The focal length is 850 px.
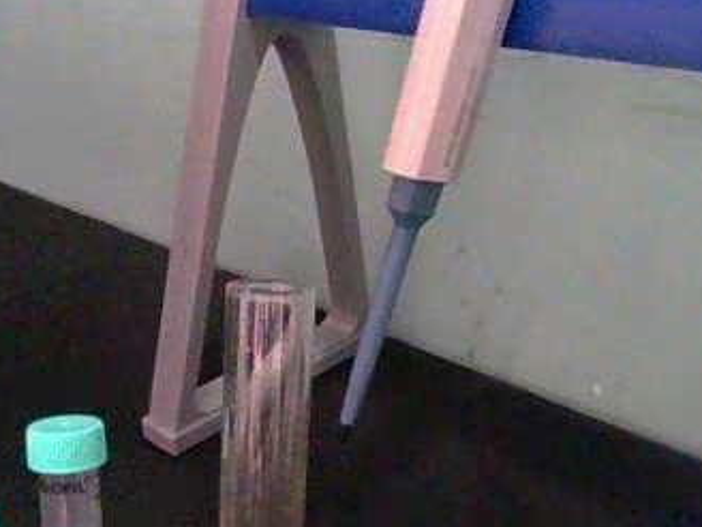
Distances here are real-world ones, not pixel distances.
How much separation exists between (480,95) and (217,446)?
222mm

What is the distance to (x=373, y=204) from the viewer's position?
20.23 inches

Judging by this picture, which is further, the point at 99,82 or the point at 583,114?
the point at 99,82

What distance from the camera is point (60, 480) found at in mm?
211

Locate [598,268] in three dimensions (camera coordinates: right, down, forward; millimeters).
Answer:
(120, 4, 441)

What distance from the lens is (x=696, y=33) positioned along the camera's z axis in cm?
26.3

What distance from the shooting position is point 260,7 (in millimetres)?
361

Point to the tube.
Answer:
(262, 446)

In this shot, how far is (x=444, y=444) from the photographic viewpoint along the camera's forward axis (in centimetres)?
43.0

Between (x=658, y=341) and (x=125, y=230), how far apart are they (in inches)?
16.38

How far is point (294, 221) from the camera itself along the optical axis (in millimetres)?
562

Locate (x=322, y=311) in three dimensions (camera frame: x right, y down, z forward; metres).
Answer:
(-0.020, 0.032, 0.557)

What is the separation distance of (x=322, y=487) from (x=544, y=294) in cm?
15.9

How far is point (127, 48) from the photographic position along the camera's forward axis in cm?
61.5

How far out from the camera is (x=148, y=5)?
58.7cm

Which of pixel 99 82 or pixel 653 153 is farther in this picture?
pixel 99 82

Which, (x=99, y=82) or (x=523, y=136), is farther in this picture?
(x=99, y=82)

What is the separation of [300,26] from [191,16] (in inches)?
7.86
